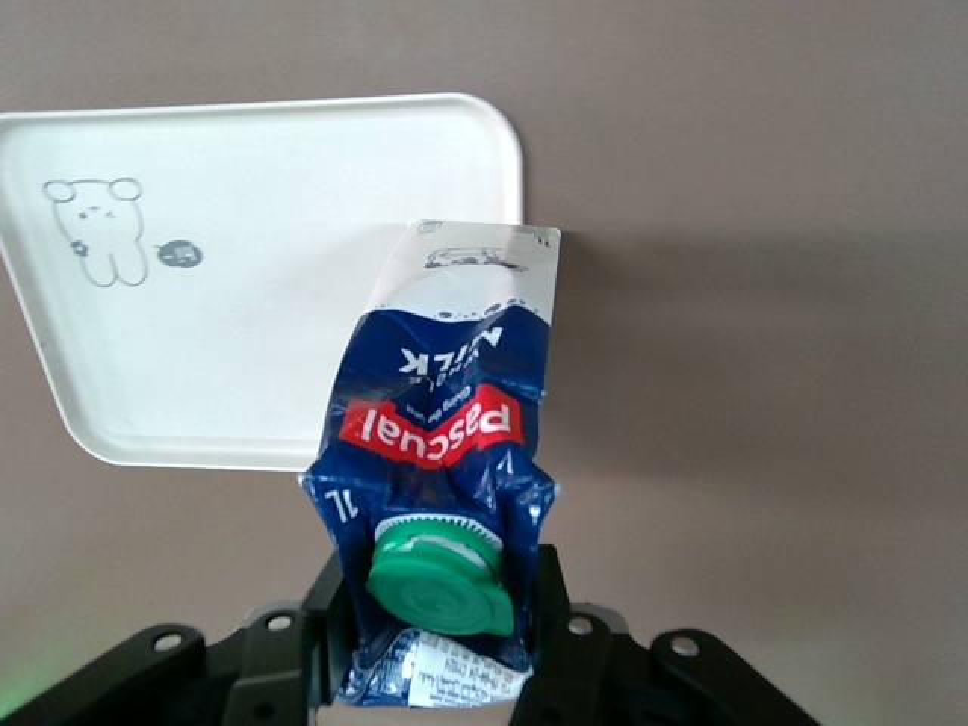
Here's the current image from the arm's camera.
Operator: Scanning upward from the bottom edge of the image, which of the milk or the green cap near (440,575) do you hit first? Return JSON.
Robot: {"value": "the green cap"}
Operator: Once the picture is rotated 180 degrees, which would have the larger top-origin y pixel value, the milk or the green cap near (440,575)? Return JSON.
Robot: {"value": "the milk"}
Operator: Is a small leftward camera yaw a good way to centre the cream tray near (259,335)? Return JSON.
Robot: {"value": "yes"}
